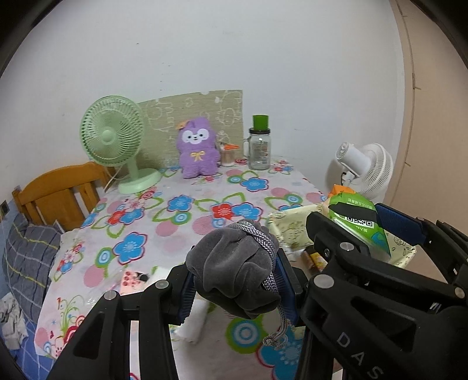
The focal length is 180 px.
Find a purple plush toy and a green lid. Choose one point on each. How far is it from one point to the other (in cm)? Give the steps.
Purple plush toy: at (199, 152), depth ~ 55.6 cm
Green lid: at (260, 122), depth ~ 52.9 cm
Difference across the image ~ 21.6 cm
Depth difference = 55.6 - 52.9 = 2.7 cm
Straight-line distance = sqrt(difference across the image**2 + depth difference**2) = sqrt(21.6**2 + 2.7**2) = 21.8 cm
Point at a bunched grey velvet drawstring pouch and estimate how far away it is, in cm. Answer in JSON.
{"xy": [234, 269], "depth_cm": 7.9}
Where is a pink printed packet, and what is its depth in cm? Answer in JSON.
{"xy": [129, 281], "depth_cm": 23.4}
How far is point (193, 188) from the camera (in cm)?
52.2
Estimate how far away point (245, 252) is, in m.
0.088
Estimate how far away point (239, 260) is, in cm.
8.3
